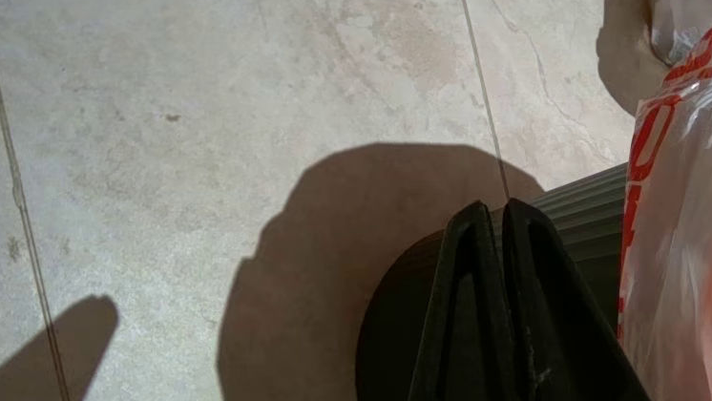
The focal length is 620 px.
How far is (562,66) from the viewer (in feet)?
1.695

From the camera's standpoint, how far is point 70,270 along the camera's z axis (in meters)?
0.321

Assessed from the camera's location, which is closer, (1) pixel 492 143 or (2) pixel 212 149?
(2) pixel 212 149

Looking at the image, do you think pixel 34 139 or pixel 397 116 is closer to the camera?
pixel 34 139

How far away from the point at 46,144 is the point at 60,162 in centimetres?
1.1

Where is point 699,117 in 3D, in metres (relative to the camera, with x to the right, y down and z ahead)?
(0.084, -0.021, 0.143)

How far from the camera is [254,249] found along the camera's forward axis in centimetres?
36.5

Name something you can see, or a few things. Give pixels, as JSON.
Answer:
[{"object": "bin", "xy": [584, 218]}]

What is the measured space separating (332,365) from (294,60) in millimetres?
189

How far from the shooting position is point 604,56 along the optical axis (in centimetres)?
54.4

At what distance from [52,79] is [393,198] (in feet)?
0.659

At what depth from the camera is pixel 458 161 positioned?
447 mm

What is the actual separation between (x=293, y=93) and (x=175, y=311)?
14.9 centimetres

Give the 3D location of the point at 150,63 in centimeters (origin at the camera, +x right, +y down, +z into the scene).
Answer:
(-10.9, -7.3, 36.0)

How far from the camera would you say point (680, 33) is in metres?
0.523

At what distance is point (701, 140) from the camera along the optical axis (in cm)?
14.0

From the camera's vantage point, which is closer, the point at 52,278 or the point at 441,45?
the point at 52,278

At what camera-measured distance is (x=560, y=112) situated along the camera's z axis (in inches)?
19.93
